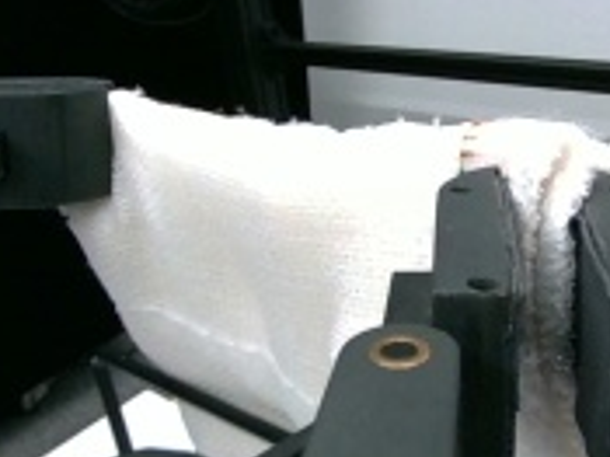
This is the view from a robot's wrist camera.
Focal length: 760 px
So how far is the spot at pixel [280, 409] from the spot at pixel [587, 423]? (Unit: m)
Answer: around 0.096 metres
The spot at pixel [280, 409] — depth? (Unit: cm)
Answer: around 17.2 centimetres
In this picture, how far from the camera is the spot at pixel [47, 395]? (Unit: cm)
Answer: around 191.1 centimetres
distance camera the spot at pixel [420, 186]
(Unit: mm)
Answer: around 120 millimetres
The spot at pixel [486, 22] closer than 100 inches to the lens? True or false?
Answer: true
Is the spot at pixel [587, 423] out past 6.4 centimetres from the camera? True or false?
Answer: true
